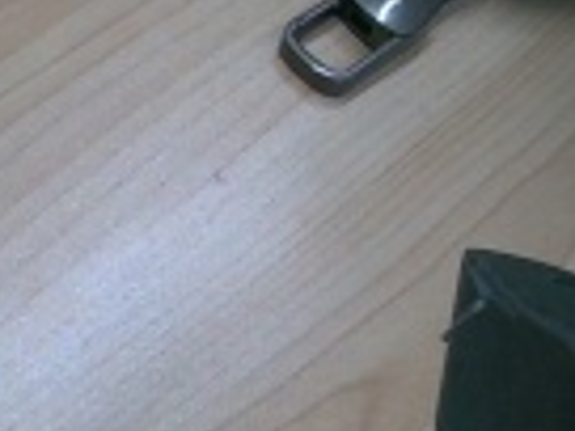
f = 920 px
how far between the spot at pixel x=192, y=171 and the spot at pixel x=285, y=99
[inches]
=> 1.3 inches
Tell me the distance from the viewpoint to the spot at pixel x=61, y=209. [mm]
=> 187 millimetres
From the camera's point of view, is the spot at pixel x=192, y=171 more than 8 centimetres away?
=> yes
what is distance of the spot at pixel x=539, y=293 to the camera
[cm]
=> 10.4 centimetres
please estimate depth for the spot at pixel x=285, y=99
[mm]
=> 220 millimetres
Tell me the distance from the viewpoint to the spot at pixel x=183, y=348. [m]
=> 0.177 metres
